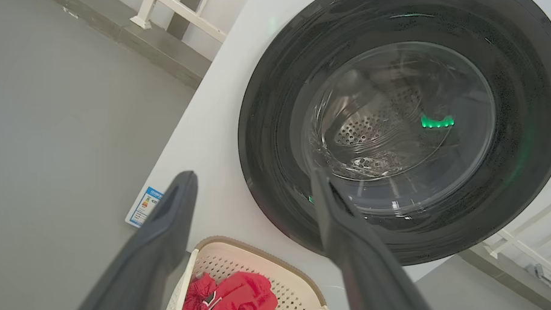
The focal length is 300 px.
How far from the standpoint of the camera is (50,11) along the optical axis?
964 mm

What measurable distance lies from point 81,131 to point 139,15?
55.6 centimetres

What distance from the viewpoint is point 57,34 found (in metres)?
0.907

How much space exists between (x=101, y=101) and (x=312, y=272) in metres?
0.710

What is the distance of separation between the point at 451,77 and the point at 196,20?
85.0 cm

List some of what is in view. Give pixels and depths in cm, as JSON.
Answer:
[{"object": "door", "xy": [275, 114], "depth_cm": 44.5}]

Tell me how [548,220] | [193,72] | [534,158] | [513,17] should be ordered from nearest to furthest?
[513,17] → [534,158] → [193,72] → [548,220]

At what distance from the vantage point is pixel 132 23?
1.042 meters

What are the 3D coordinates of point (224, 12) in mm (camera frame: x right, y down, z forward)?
(-182, -502, 1027)

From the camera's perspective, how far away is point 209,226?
59.5 centimetres

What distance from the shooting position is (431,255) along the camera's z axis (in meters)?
0.547

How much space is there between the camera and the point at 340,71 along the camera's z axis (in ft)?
1.406

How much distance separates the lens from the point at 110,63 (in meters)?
0.947

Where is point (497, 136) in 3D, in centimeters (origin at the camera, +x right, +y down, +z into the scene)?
(32.6, -2.8, 45.6)

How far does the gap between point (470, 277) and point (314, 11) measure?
1571mm

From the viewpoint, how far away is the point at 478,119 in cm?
46.3

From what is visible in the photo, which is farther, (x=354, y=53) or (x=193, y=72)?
(x=193, y=72)

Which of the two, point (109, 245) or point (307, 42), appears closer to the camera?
point (307, 42)
